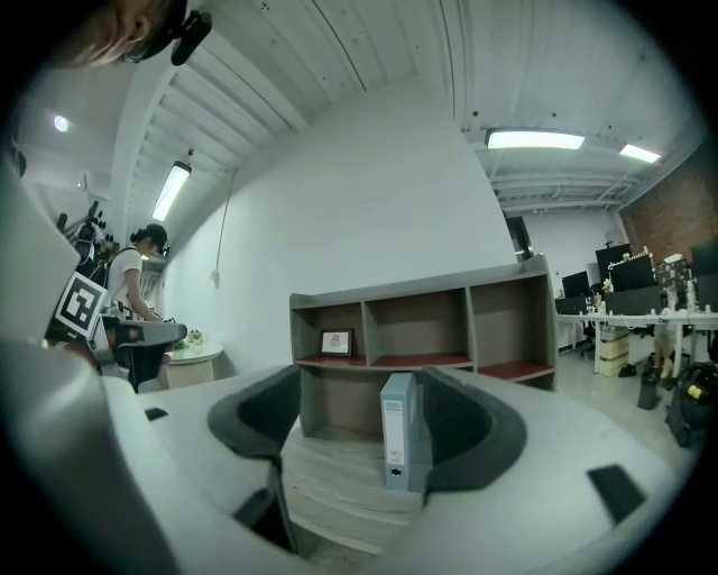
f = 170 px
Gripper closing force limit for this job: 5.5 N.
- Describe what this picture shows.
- A fisheye view from a gripper shows a blue-grey box file in front of a grey shelf unit with a small framed picture, in an office with desks and monitors.
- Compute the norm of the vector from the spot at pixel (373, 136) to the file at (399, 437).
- 127.2 centimetres
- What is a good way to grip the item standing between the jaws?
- Squeeze its sides gently and keep it upright.
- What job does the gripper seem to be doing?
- Picking up or placing a box file.
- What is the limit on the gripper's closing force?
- The closing force limit is 5.5 N.
